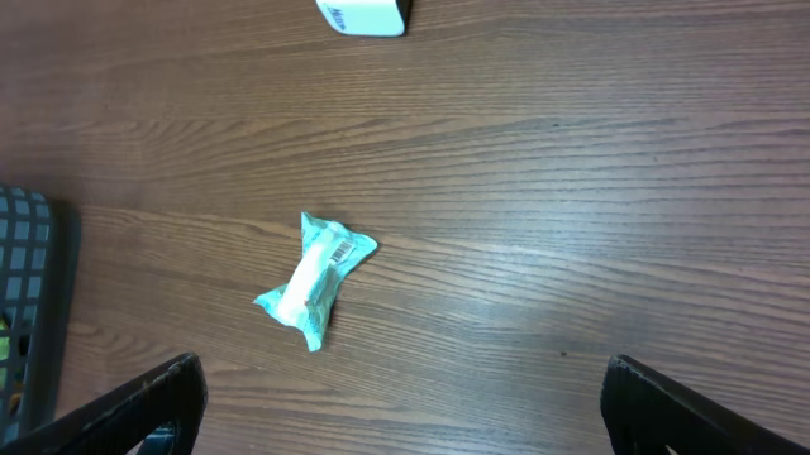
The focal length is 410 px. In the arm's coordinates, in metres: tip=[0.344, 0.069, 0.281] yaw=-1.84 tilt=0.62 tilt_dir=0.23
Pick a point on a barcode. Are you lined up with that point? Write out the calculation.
Barcode: at (344, 248)
Where the gripper would land, going straight down: (507, 298)
Error right in the picture: about -0.148 m
Error up in the picture: about 0.045 m
Picture right, in the arm's axes = (cos(yaw), sin(yaw)) = (cos(-1.84), sin(-1.84)) = (-0.266, -0.964)
Picture up, in the arm's axes = (-sin(yaw), cos(yaw)) = (0.964, -0.266)
Move = error right * picture right + error up * picture up = -0.148 * (-0.266, -0.964) + 0.045 * (0.964, -0.266) = (0.083, 0.131) m
Goal = tip + move = (0.344, 0.069) + (0.083, 0.131) = (0.427, 0.200) m
Length of the move = sqrt(0.083^2 + 0.131^2) = 0.155 m
Lined up (within 0.02 m)? 0.155 >= 0.02, so no
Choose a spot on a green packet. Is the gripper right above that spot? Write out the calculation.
Green packet: at (299, 301)
Where the gripper would land, going straight down: (507, 298)
Error right in the picture: about -0.184 m
Error up in the picture: about -0.005 m
Picture right, in the arm's axes = (cos(yaw), sin(yaw)) = (cos(-1.84), sin(-1.84)) = (-0.266, -0.964)
Picture up, in the arm's axes = (-sin(yaw), cos(yaw)) = (0.964, -0.266)
Move = error right * picture right + error up * picture up = -0.184 * (-0.266, -0.964) + (-0.005) * (0.964, -0.266) = (0.044, 0.179) m
Goal = tip + move = (0.344, 0.069) + (0.044, 0.179) = (0.388, 0.248) m
Length of the move = sqrt(0.044^2 + 0.179^2) = 0.184 m
Lined up (within 0.02 m)? 0.184 >= 0.02, so no
